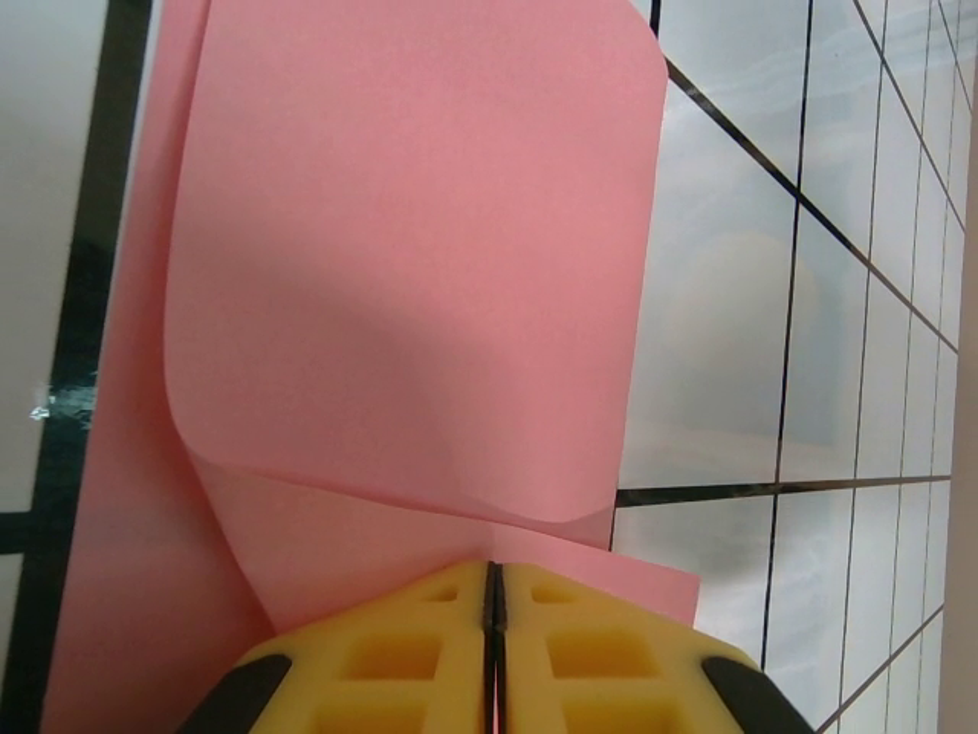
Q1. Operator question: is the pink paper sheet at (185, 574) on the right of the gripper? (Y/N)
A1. N

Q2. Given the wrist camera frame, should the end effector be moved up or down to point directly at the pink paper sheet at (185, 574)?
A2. Up

